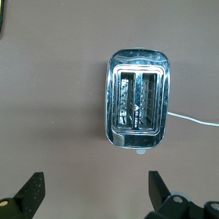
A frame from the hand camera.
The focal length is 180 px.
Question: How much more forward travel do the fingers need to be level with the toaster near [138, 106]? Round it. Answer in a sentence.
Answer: Measured along the approach axis, the fingertips are short of the toaster near [138, 106] by 0.28 meters.

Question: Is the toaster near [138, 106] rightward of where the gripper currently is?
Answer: Yep

